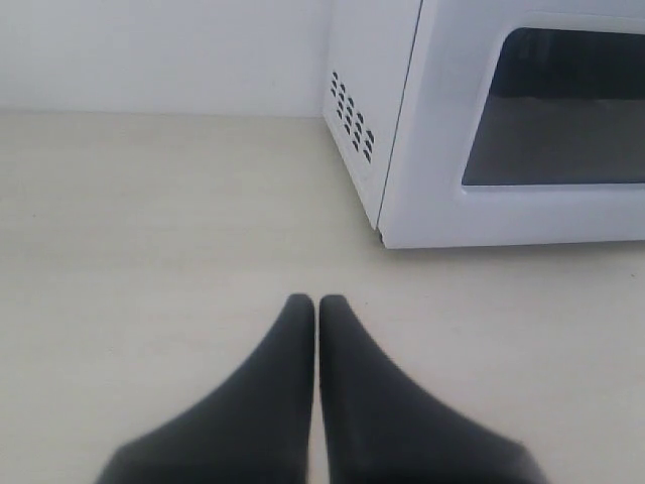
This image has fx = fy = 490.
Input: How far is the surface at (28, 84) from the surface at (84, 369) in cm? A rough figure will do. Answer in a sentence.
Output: distance from the surface at (28, 84) to the surface at (84, 369) is roughly 44 centimeters
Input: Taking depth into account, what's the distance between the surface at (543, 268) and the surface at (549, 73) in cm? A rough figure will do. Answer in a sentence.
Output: Taking depth into account, the surface at (543, 268) and the surface at (549, 73) are 18 centimeters apart.
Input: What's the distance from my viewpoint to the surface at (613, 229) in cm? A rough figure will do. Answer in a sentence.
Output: The image puts the surface at (613, 229) at a depth of 46 centimeters.
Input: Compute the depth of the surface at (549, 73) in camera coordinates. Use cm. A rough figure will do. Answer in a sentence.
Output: Judging by eye, the surface at (549, 73) is 36 centimeters from the camera.
